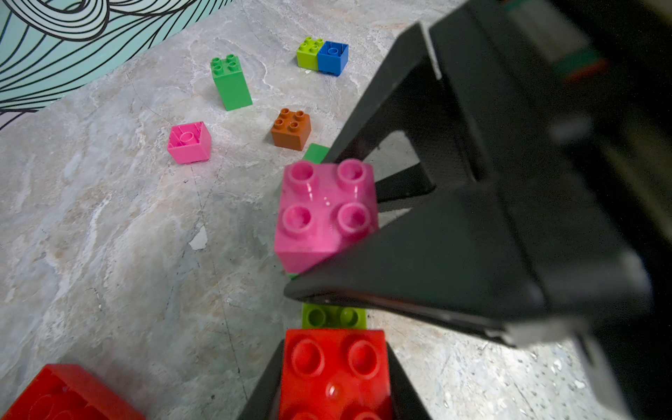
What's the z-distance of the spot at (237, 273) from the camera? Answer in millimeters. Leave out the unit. 188
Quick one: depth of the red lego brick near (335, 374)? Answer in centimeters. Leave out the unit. 6.9
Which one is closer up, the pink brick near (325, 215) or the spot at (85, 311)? pink brick near (325, 215)
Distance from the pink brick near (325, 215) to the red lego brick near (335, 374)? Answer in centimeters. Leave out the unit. 4.4
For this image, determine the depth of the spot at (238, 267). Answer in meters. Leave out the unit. 0.190
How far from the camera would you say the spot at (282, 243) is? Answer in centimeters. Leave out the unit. 6.9
